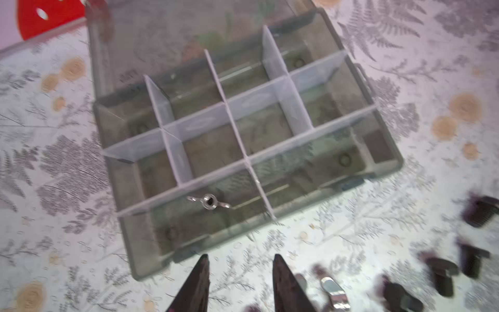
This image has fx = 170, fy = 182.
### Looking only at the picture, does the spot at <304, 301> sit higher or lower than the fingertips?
Lower.

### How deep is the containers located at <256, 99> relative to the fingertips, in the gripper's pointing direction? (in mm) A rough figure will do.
Roughly 160 mm.

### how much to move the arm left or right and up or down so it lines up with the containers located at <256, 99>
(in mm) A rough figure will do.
Right: 20 mm / up: 57 mm.

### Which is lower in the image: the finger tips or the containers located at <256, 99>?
The finger tips.

